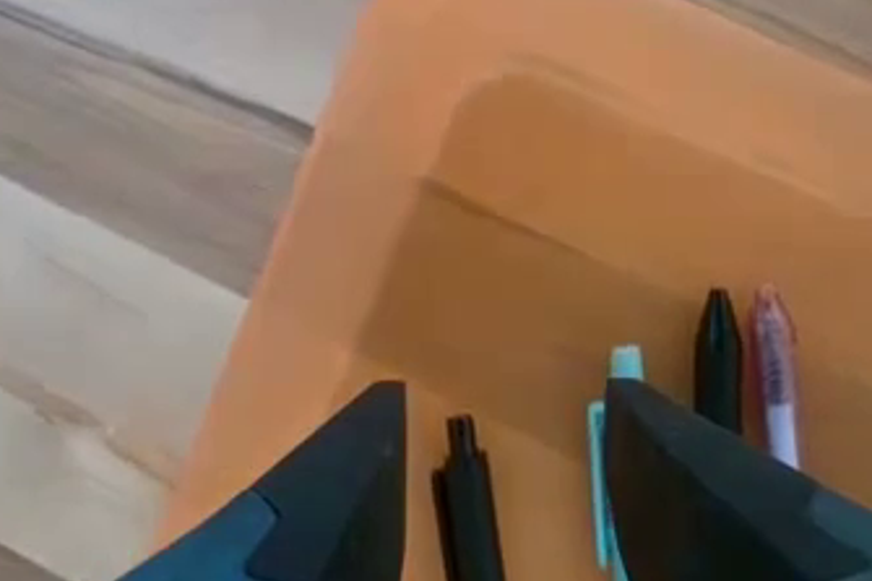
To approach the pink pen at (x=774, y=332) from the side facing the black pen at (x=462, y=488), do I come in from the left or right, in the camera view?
Left.
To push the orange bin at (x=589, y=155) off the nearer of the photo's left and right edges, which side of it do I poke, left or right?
Left.
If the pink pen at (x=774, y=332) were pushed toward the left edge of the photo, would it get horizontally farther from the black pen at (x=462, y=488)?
No.
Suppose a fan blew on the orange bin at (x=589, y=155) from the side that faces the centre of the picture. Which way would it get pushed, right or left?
Right.
